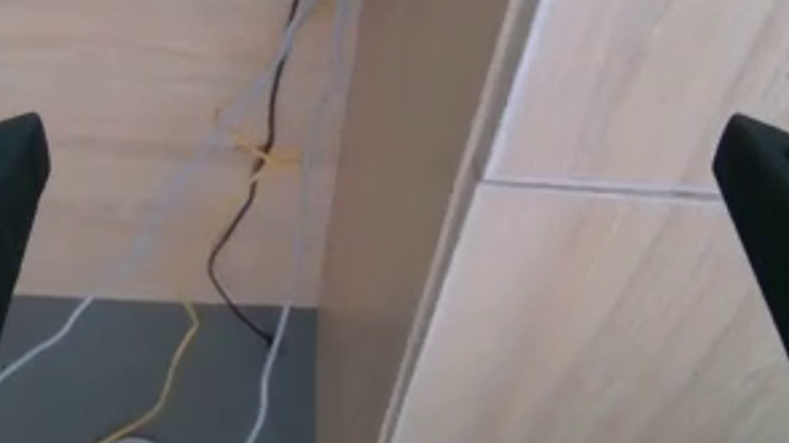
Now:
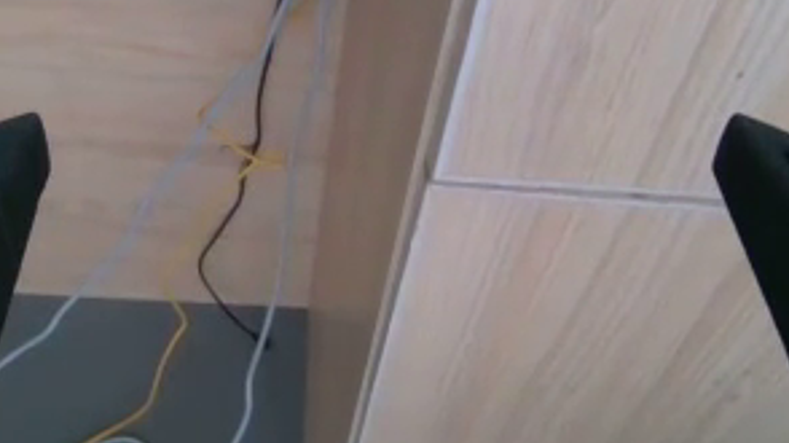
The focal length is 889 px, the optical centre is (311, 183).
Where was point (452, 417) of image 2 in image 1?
[486, 415]
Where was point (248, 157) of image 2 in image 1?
[261, 157]
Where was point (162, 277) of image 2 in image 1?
[174, 279]
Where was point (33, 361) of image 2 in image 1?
[46, 362]
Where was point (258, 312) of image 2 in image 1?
[271, 313]
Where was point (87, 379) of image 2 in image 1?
[98, 381]
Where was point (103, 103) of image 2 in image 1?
[117, 104]
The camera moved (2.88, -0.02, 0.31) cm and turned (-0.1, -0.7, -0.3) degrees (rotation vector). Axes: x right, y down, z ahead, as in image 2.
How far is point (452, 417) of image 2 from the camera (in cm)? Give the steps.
Same point in image 1: (486, 415)
Lens distortion: small
Corrected for the turn = (486, 415) rotated by (0.1, 0.7, 0.3) degrees = (496, 415)
Disparity in x = 496 - 452 = 44 px
Pixels from centre = 496 - 311 = 185 px
Depth = (focal length × move right - pixels from centre × move ahead) / disparity = (889 × 2.88 - 185 × 0.31) / 44 = (2560.32 - 57.35) / 44 = 2502.97 / 44 = 56.9 cm
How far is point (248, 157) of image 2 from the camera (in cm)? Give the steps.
Same point in image 1: (261, 157)
Lens distortion: small
Corrected for the turn = (261, 157) rotated by (0.1, 0.7, 0.3) degrees = (272, 155)
Disparity in x = 272 - 248 = 24 px
Pixels from centre = 272 - 311 = -39 px
Depth = (focal length × move right - pixels from centre × move ahead) / disparity = (889 × 2.88 - (-39) × 0.31) / 24 = (2560.32 - (-12.09)) / 24 = 2572.41 / 24 = 107.2 cm
